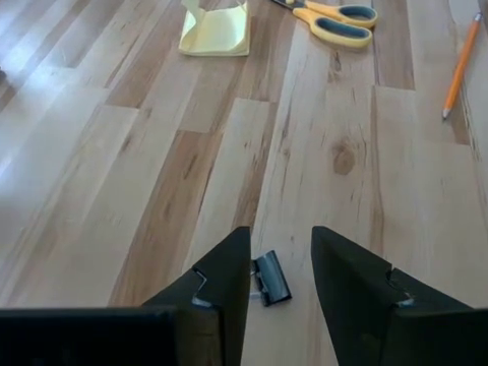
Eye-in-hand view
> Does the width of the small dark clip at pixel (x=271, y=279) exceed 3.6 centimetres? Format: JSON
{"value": false}
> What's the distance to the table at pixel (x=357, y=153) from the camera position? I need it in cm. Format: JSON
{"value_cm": 29.8}
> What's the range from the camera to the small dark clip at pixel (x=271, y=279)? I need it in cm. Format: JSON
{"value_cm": 23.3}
